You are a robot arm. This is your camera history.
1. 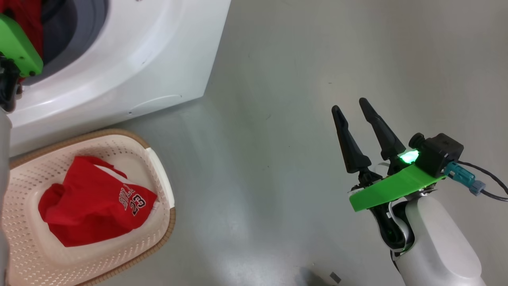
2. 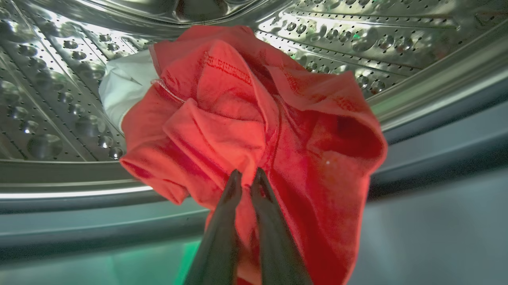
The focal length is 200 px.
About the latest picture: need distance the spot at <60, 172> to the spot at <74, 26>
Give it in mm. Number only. 184
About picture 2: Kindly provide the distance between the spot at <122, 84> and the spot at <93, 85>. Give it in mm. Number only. 39
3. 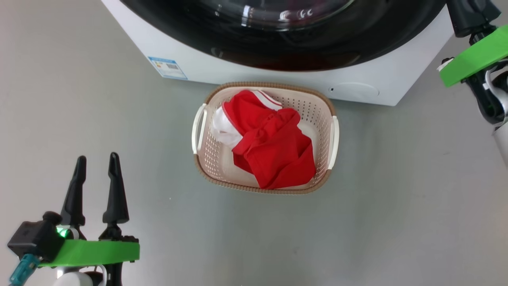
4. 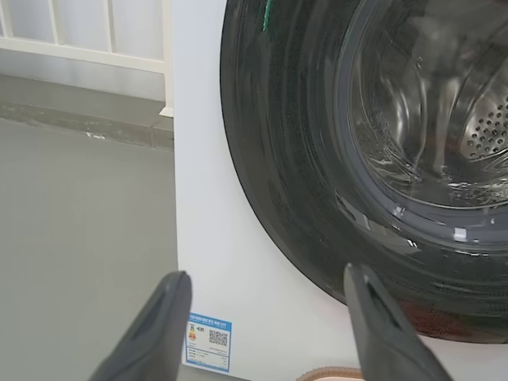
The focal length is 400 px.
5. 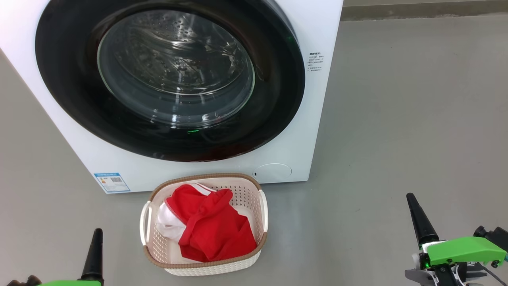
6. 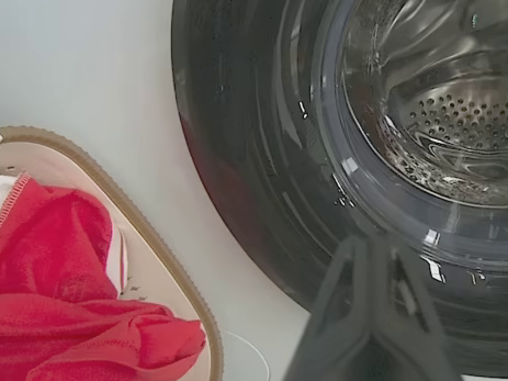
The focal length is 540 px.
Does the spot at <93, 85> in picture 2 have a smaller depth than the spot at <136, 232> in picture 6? Yes.
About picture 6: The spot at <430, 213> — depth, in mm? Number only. 439
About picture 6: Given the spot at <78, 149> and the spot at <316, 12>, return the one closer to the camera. spot at <316, 12>
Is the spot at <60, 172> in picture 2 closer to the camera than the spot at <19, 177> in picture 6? Yes.
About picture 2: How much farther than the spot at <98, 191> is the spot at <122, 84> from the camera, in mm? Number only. 76
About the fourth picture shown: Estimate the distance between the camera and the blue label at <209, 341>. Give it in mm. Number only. 517
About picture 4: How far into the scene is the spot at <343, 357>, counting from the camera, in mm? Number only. 472
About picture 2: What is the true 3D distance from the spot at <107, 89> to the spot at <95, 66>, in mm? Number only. 40
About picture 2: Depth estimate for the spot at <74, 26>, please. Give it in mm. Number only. 206
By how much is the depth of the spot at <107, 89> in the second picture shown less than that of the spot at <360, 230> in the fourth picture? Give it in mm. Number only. 173
